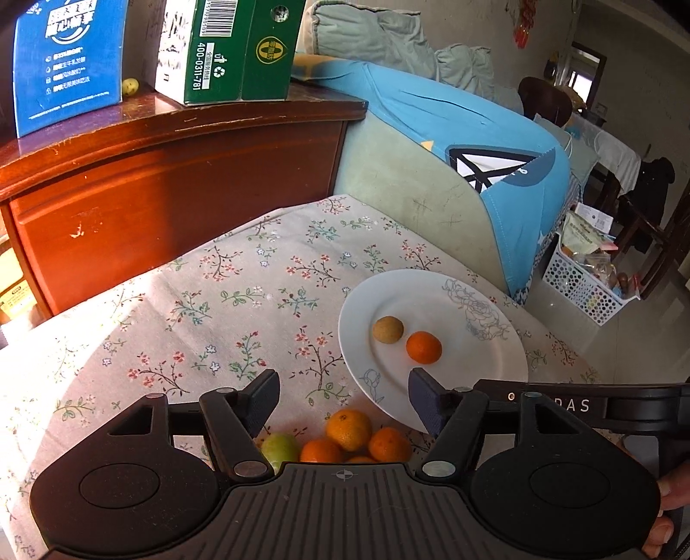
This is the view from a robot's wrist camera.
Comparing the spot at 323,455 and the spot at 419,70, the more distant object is the spot at 419,70.
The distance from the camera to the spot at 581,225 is 92.6 cm.
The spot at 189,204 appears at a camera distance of 31.9 cm.
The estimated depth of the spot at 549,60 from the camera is 180.9 cm.
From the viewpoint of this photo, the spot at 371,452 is 21.1 cm away.
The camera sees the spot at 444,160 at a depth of 37.1 cm.
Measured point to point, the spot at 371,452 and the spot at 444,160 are 34.5 cm apart.
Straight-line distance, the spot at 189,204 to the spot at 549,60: 315.9 cm.
